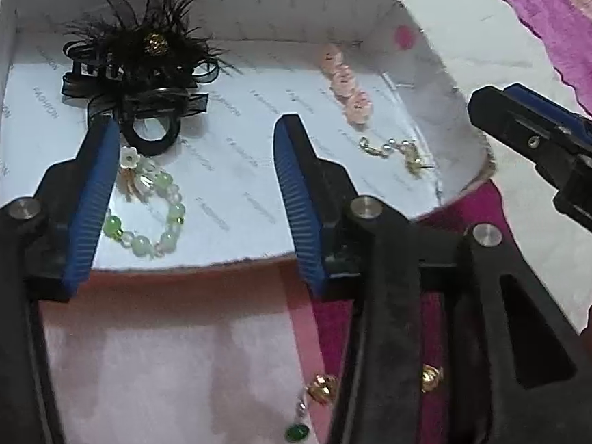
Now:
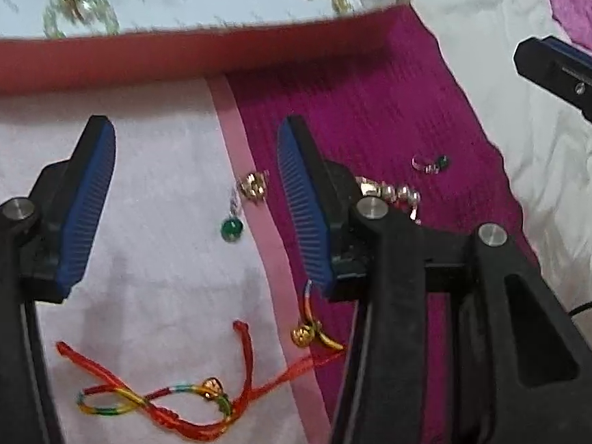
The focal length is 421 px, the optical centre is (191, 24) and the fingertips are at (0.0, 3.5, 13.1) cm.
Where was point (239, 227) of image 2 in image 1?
[304, 432]
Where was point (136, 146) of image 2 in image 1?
[203, 355]
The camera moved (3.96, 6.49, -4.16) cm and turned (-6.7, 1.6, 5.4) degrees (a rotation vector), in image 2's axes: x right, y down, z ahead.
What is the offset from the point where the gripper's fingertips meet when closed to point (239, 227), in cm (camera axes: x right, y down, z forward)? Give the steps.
Match in image 1: (304, 432)
Lens distortion: too large to triangulate
Depth by eye ≈ 17.2 cm
Right of the camera ≈ 2.1 cm
Down from the camera ≈ 9.1 cm
Offset = (right, down, depth) − fingertips = (2.1, 9.1, 17.2) − (0.0, 3.5, 13.1) = (2.1, 5.6, 4.1) cm
Between the fingers? no
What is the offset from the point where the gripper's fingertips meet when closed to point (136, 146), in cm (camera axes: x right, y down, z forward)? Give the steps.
Match in image 1: (203, 355)
Lens distortion: too large to triangulate
Depth by eye ≈ 19.6 cm
Right of the camera ≈ -2.7 cm
Down from the camera ≈ 5.9 cm
Offset = (right, down, depth) − fingertips = (-2.7, 5.9, 19.6) − (0.0, 3.5, 13.1) = (-2.7, 2.4, 6.5) cm
Between the fingers? no
